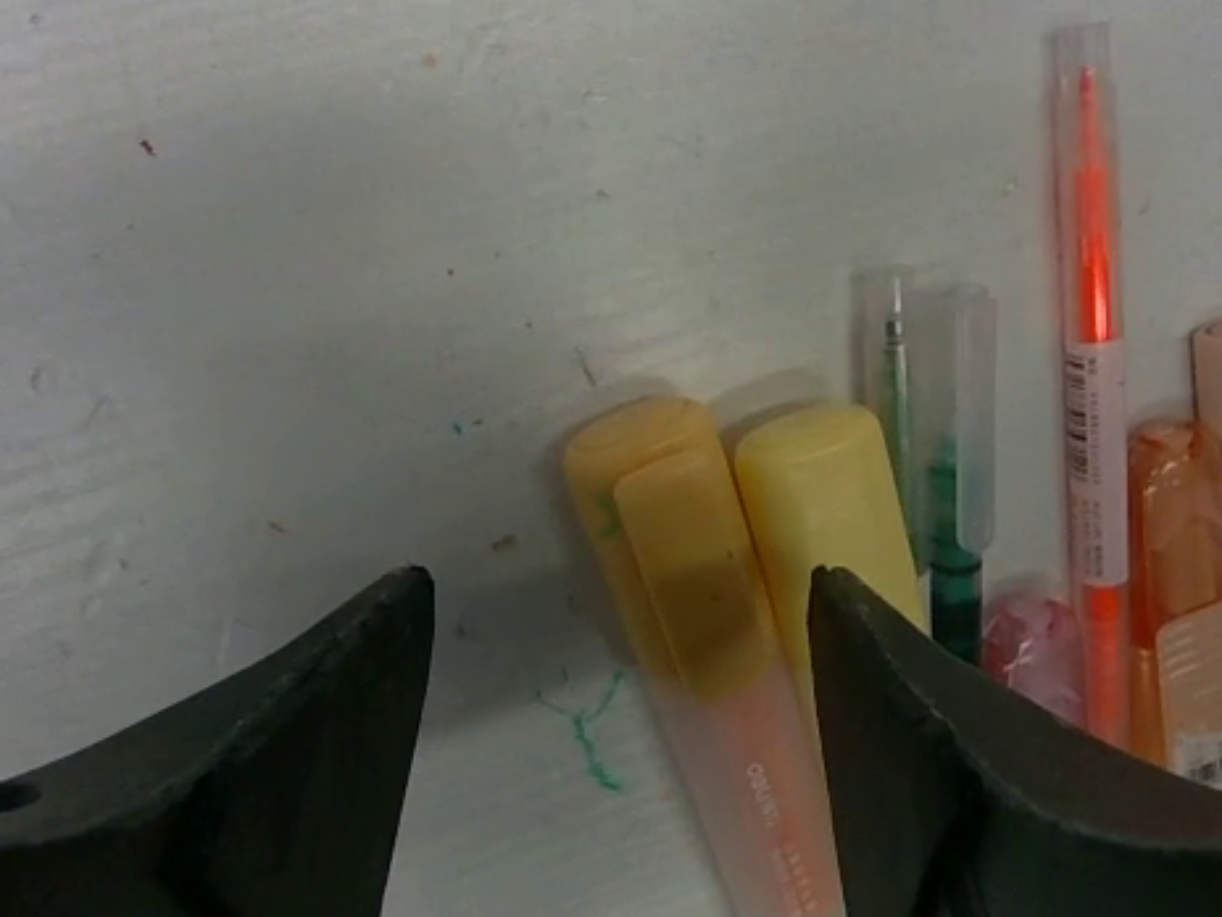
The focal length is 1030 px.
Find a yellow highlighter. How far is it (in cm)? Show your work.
Position in the image: (817, 488)
Opposite edges: (768, 585), (910, 546)
Apparent span = sqrt((910 - 768)^2 + (585 - 546)^2) = 147 px
True span: about 2.3 cm
Distance = focal length * true span / apparent span = 1030 * 2.3 / 147 = 16.1 cm
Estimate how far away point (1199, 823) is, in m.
0.06
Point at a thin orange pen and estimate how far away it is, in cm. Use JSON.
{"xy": [1086, 172], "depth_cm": 17.0}
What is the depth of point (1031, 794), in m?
0.07
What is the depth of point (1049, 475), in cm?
19.1
